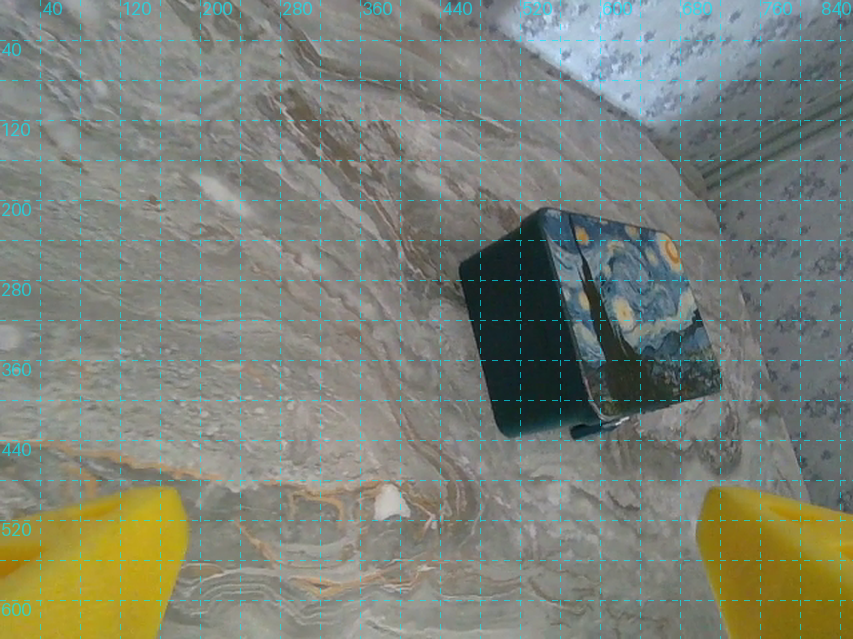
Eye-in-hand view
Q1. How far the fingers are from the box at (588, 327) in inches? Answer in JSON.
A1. {"answer_in": 8.8}

